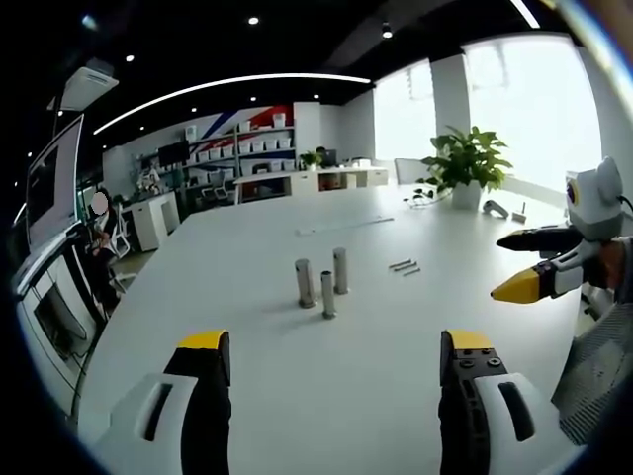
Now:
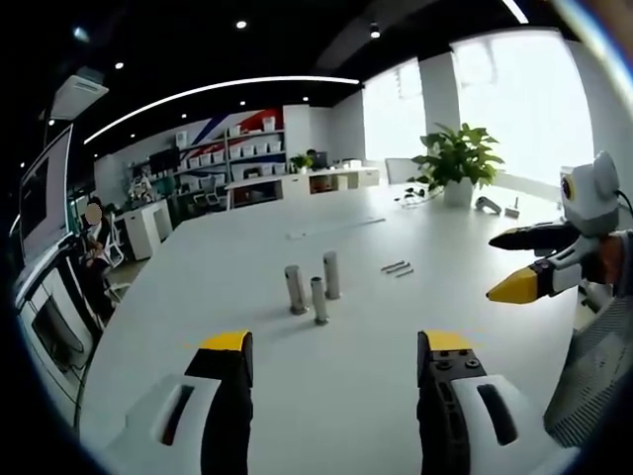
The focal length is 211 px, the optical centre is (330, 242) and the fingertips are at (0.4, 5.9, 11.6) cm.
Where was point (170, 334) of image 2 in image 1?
[175, 326]
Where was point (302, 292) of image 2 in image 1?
[311, 286]
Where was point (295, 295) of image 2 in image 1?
[304, 288]
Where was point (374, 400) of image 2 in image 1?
[382, 395]
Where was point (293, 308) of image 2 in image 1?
[301, 301]
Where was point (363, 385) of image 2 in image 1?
[370, 379]
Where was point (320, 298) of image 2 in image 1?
[329, 292]
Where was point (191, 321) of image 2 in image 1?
[197, 313]
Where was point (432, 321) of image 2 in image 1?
[440, 319]
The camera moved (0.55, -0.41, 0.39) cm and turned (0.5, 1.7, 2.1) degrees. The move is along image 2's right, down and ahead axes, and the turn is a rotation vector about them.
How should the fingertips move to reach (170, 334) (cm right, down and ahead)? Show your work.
In image 1: (175, 326)
Lens distortion: too large to triangulate
Depth by eye ≈ 21.3 cm
Right of the camera ≈ -22.7 cm
Down from the camera ≈ 13.1 cm
From the fingertips = (right, down, depth) - fingertips = (-22.7, 13.1, 21.3) - (0.4, 5.9, 11.6) = (-23.1, 7.2, 9.7) cm
Would closing now pinch that exact spot? no
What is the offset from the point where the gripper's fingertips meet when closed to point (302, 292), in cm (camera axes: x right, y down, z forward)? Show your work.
In image 1: (311, 286)
Lens distortion: small
Corrected for the turn = (311, 286) rotated by (-0.5, -1.7, -2.1) degrees = (306, 289)
Parallax in x = 306 - 302 = 4 px, too small to triangulate
Depth by eye ≈ 26.2 cm
Right of the camera ≈ -3.6 cm
Down from the camera ≈ 6.4 cm
From the fingertips = (right, down, depth) - fingertips = (-3.6, 6.4, 26.2) - (0.4, 5.9, 11.6) = (-4.0, 0.5, 14.6) cm
Would closing now pinch that exact spot? no
